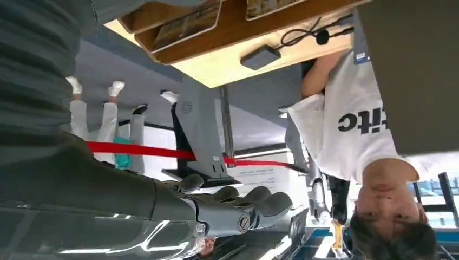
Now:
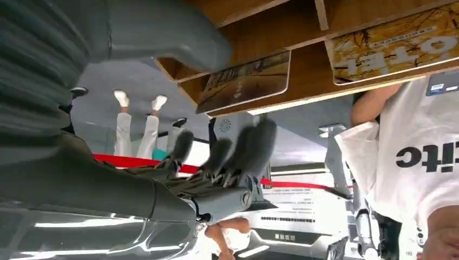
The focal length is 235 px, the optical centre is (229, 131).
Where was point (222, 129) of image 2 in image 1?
[183, 111]
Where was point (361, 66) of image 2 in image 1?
[263, 7]
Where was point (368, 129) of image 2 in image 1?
[316, 101]
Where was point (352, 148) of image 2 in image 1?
[302, 119]
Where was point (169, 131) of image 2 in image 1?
[131, 119]
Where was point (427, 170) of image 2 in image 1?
[362, 132]
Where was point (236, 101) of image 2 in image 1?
[180, 38]
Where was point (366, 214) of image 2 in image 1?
[320, 182]
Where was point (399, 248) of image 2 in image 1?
[347, 208]
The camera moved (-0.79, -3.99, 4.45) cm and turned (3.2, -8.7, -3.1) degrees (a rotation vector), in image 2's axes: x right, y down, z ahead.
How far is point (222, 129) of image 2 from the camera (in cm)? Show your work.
Same point in image 1: (183, 111)
Lens distortion: small
Corrected for the turn = (183, 111) rotated by (-3.2, 8.7, 3.1) degrees = (220, 123)
Shift in y = 123 - 129 = -6 px, too small to triangulate
Depth by eye ≈ 152.9 cm
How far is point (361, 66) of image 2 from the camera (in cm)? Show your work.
Same point in image 1: (263, 7)
Lens distortion: small
Corrected for the turn = (263, 7) rotated by (-3.2, 8.7, 3.1) degrees = (306, 22)
Shift in x = 306 - 361 = -55 px
Pixels from centre = 306 - 229 = 77 px
Depth = (focal length * move right - pixels from centre * move ahead) / shift = (235 * (-0.79) - 77 * 4.45) / (-55) = (-185.65 - 342.65) / (-55) = -528.3 / (-55) = 9.6 cm
